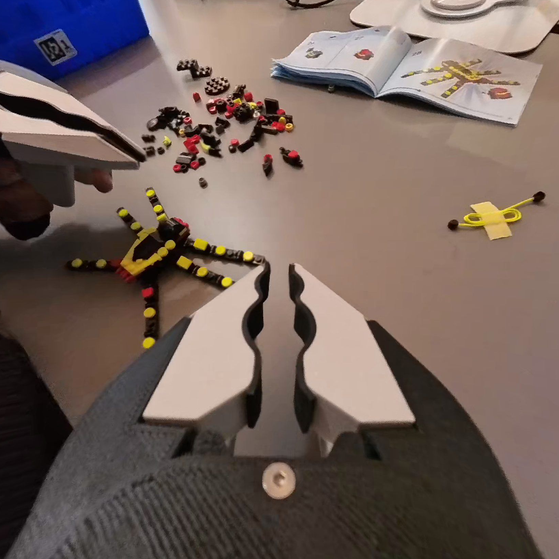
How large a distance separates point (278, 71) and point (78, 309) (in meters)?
0.34

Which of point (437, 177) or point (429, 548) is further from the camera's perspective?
point (437, 177)

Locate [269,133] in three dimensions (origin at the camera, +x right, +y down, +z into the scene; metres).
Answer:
(-0.011, -0.153, 0.298)

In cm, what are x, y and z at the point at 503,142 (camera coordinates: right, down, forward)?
(19.8, -12.0, 24.8)

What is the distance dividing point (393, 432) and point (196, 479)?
0.04m

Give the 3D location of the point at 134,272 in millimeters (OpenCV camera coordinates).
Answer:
(-110, -5, 210)

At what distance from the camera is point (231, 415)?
6.7cm

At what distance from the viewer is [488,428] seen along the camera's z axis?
0.15 metres

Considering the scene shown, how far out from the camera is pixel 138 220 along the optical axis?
0.26m

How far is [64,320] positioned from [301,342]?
192 mm

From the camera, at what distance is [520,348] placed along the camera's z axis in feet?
0.55

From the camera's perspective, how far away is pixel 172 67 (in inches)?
15.42

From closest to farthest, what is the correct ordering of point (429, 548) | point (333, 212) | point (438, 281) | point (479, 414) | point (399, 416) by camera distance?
point (429, 548), point (399, 416), point (479, 414), point (438, 281), point (333, 212)

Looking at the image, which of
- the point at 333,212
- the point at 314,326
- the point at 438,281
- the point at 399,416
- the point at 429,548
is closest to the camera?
the point at 429,548

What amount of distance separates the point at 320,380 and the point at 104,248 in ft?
0.83

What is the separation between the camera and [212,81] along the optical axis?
354mm

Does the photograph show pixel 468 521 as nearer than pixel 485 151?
Yes

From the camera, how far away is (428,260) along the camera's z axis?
0.20 m

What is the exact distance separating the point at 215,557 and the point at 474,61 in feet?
1.40

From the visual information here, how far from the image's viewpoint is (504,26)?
323 mm

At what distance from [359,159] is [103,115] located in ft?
1.07

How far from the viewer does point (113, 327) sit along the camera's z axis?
21.3 centimetres

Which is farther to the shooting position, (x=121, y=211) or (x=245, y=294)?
(x=121, y=211)
